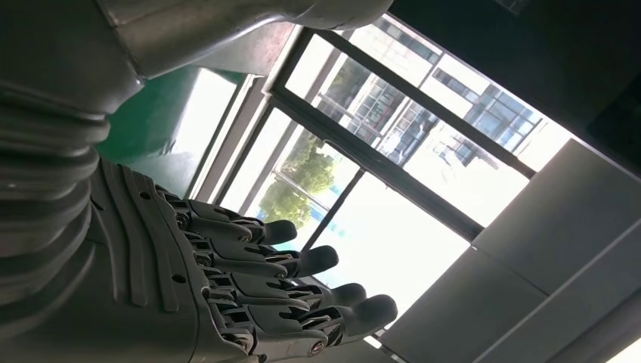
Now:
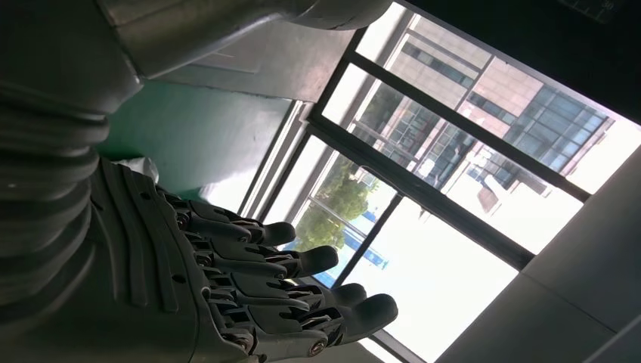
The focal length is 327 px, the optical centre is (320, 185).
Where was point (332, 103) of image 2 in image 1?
[295, 75]
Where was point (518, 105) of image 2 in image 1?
[481, 84]
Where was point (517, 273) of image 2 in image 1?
[468, 245]
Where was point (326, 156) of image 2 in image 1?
[291, 130]
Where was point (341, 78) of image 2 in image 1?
[305, 48]
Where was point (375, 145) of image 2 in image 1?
[341, 120]
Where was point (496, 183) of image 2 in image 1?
[456, 159]
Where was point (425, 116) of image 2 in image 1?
[393, 92]
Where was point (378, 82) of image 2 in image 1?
[344, 56]
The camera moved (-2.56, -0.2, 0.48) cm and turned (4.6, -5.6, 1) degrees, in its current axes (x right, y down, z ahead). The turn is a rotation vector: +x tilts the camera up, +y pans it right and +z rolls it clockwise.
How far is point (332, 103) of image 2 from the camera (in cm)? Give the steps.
In image 1: (295, 75)
Lens distortion: small
Without the rotation = (295, 75) rotated by (-4.6, 5.6, -1) degrees = (326, 104)
Disparity in x = 326 − 332 = -6 px, too small to triangulate
Depth ≈ 276.6 cm
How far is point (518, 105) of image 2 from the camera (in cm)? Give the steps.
In image 1: (481, 84)
Lens distortion: small
Without the rotation = (481, 84) rotated by (-4.6, 5.6, -1) degrees = (517, 104)
Disparity in x = 517 − 518 = -1 px, too small to triangulate
Depth ≈ 233.4 cm
